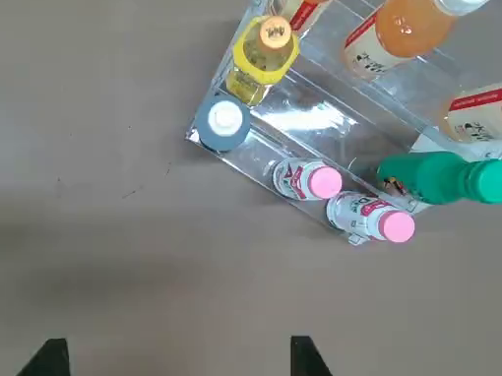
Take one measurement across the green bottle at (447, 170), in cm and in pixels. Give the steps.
True size ≈ 6.0 cm
Edge pixels: (447, 152), (447, 202)
Size in the image = 202 − 152 = 50 px
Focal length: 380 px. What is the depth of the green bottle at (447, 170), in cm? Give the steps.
Distance from the camera = focal length × true size / size in the image = 380 × 6.0 / 50 = 45.6 cm
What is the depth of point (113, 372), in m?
0.70
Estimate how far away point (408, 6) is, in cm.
31.2
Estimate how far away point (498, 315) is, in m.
0.69
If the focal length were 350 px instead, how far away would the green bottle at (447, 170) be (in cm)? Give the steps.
Distance from the camera = focal length × true size / size in the image = 350 × 6.0 / 50 = 42.0 cm
